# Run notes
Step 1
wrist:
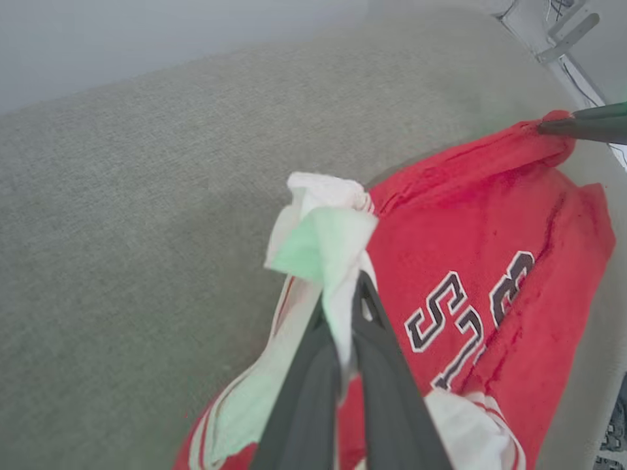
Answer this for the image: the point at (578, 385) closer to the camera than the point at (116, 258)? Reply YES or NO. NO
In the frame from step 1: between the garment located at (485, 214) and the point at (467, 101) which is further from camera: Between the garment located at (485, 214) and the point at (467, 101), the object deeper in the scene is the point at (467, 101).
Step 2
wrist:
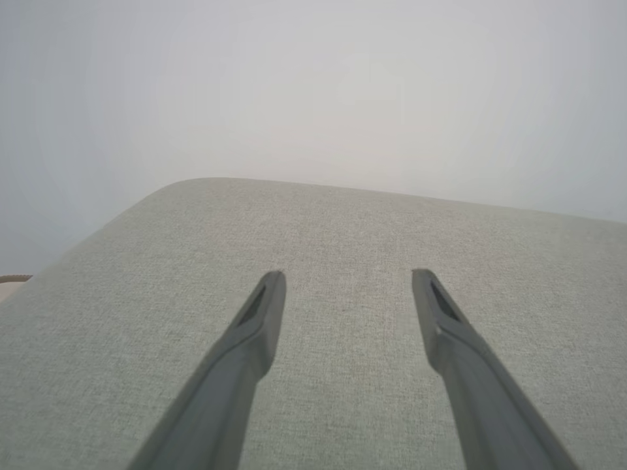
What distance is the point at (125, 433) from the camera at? From the lens, the point at (125, 433) is about 199 millimetres away.
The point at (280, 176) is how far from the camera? The point at (280, 176) lies at roughly 729 millimetres from the camera.
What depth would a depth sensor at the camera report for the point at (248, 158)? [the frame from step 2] The distance from the camera to the point at (248, 158) comes out to 719 millimetres.
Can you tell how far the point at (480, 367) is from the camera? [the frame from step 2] The point at (480, 367) has a depth from the camera of 65 millimetres.
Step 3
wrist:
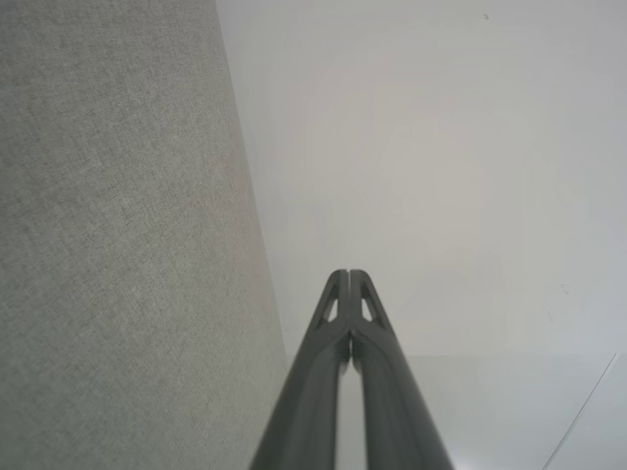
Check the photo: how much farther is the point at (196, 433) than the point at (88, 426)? The additional distance from the camera to the point at (196, 433), beyond the point at (88, 426), is 91 millimetres.
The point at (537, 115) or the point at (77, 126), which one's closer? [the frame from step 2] Between the point at (77, 126) and the point at (537, 115), the one that comes first in depth is the point at (537, 115).
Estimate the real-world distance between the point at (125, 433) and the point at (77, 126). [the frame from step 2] A string stretched from the point at (125, 433) to the point at (77, 126) would measure 766 millimetres.
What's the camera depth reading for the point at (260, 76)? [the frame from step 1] The point at (260, 76) is at a depth of 271 millimetres.
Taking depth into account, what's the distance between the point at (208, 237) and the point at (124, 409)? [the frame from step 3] The 3D distance between the point at (208, 237) and the point at (124, 409) comes to 130 millimetres.
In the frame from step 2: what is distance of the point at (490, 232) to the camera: The point at (490, 232) has a depth from the camera of 367 millimetres.
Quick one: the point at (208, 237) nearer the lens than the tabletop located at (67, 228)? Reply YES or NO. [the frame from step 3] NO
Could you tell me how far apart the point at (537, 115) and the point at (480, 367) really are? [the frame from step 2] The 3D distance between the point at (537, 115) and the point at (480, 367) comes to 711 millimetres.
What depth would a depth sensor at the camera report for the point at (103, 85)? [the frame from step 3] The camera is separated from the point at (103, 85) by 177 millimetres.
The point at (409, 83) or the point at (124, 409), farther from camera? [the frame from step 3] Measured from the camera, the farther of the point at (409, 83) and the point at (124, 409) is the point at (409, 83).
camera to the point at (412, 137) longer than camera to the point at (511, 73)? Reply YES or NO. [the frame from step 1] NO
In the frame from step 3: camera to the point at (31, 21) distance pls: The point at (31, 21) appears at a camera distance of 138 millimetres.
